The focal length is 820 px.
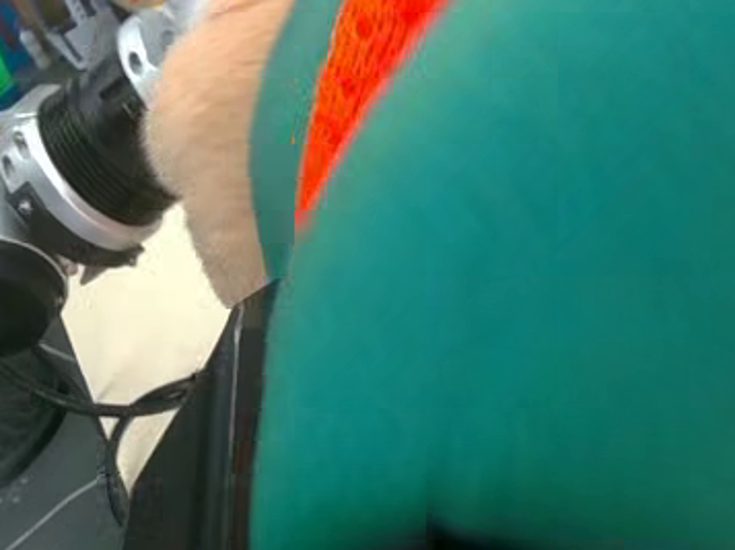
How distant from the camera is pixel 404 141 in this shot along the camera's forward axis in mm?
54

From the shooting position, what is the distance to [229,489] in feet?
0.213

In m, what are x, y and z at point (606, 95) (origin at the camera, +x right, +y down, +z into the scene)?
(0.014, -0.011, 0.050)

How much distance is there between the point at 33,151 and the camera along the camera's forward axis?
25.5cm

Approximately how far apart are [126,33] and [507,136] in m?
0.222

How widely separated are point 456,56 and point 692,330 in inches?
0.89

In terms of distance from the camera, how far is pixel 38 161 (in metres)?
0.256

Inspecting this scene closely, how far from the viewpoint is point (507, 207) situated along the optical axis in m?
0.051

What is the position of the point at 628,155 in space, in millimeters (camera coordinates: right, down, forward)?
(16, -7, 51)

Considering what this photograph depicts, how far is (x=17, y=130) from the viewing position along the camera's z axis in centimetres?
26.0

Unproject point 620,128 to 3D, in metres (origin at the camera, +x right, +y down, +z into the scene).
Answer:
(0.015, -0.009, 0.050)

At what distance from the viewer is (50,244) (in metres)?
0.269

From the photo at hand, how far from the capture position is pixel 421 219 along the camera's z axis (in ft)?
0.174

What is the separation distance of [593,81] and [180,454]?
4.5 cm

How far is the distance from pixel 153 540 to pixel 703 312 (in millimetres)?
44

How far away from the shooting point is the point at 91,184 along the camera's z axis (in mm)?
258
